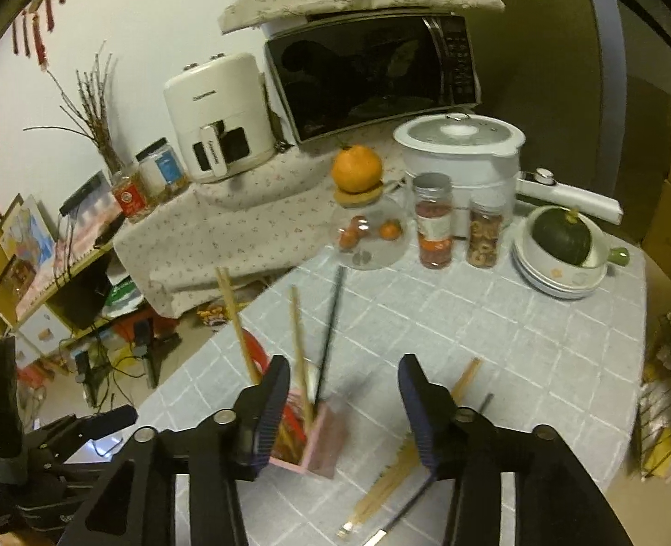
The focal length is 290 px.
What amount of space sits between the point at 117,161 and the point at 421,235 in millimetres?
903

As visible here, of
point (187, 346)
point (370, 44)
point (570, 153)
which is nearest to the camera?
point (370, 44)

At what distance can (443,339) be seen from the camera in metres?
0.35

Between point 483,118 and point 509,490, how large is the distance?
601 millimetres

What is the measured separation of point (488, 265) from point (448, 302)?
100 mm

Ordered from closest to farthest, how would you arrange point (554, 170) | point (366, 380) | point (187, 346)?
point (366, 380)
point (554, 170)
point (187, 346)

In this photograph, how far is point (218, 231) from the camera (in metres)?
0.67

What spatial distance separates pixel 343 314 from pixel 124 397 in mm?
889

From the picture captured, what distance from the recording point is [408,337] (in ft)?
1.21

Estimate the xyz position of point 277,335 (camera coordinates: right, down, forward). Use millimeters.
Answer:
(-91, 96, 431)

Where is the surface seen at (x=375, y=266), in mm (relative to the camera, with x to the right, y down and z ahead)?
(68, -10, 480)

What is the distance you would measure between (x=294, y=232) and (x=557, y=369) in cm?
62.5

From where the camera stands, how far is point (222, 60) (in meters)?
0.45

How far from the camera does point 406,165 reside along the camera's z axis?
45.8cm

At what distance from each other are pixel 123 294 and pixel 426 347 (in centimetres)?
84.3

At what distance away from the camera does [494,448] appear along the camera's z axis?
0.196 ft

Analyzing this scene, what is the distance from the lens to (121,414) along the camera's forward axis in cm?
16.8

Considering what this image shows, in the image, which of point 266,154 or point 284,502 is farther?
point 266,154

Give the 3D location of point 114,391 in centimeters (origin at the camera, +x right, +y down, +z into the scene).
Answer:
(-82.8, 41.9, 75.2)

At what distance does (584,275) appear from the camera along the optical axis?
0.913ft

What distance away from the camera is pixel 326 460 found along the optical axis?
25.0cm

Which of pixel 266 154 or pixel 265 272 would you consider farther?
pixel 265 272

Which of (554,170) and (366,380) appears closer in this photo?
(366,380)
